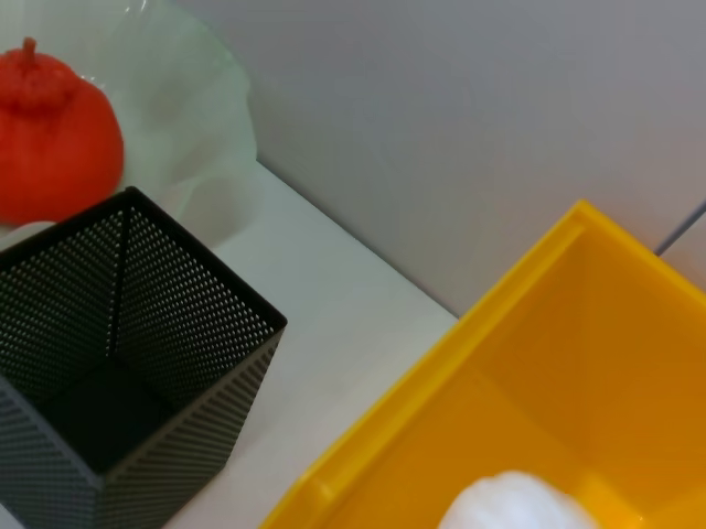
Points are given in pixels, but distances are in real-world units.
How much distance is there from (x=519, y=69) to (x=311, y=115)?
13.3cm

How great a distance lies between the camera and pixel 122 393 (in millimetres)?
289

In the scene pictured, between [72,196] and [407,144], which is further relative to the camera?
[407,144]

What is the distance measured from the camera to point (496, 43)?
296 millimetres

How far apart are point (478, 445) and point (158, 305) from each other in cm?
17.7

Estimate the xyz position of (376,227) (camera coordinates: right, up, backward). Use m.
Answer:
(0.010, 0.023, -0.396)

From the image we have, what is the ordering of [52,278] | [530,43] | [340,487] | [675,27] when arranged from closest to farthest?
[340,487]
[52,278]
[675,27]
[530,43]

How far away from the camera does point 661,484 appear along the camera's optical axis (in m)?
0.323

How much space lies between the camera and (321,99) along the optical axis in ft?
1.231

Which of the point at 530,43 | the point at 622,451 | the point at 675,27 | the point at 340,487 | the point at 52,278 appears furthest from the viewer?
the point at 622,451

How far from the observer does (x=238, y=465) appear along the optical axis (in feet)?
0.958

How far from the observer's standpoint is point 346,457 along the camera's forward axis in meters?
0.180

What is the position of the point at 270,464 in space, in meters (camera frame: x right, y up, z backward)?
(-0.040, -0.088, -0.298)

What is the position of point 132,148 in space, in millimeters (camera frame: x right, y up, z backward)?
(-131, 68, -386)

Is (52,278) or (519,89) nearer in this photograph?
(52,278)

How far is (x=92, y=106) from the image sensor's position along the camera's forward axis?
0.314 metres

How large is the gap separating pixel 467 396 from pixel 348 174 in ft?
0.471

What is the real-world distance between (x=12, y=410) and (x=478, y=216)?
23.6 centimetres

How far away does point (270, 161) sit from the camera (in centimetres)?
42.5

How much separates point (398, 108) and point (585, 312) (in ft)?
0.455

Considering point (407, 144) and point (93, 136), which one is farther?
point (407, 144)

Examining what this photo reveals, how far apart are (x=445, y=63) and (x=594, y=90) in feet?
0.239

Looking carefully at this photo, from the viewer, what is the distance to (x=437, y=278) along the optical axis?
38.5 centimetres
